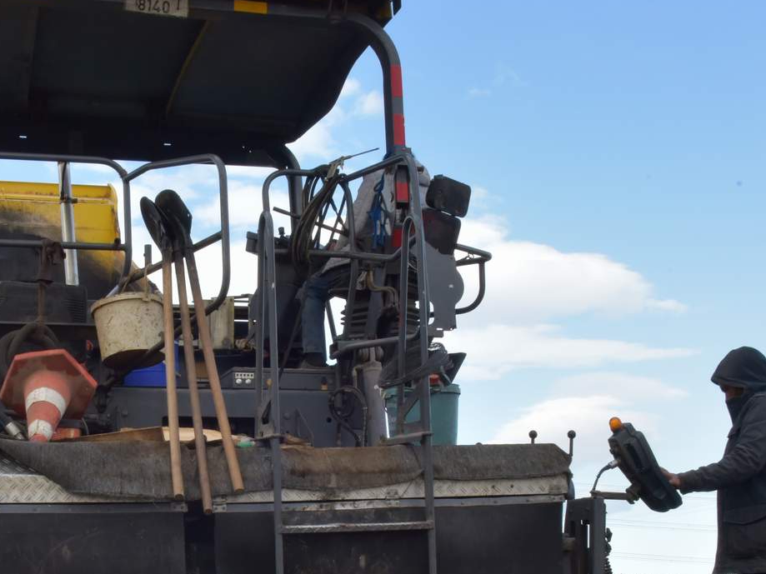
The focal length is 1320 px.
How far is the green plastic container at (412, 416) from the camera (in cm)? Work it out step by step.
Edge pixels: (387, 413), (458, 413)
True size ≈ 27.9 cm
Size in pixels = 458 − 387 = 71 px
Distance from the camera = focal length × true size / size in pixels = 1320 × 27.9 / 71 = 518.7 cm
